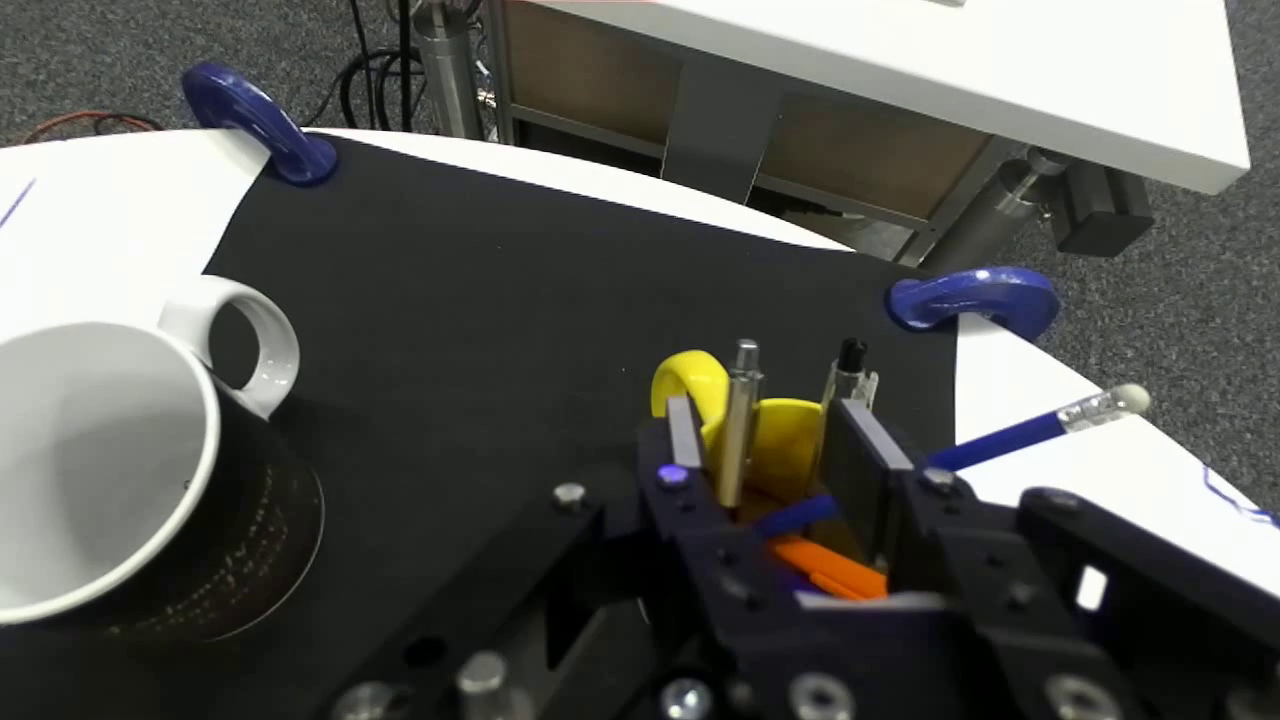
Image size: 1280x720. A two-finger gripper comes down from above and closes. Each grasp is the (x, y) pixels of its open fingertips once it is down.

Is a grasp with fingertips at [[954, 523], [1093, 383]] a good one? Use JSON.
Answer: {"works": true}

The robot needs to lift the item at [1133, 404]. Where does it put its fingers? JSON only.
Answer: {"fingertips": [[994, 395], [1034, 497]]}

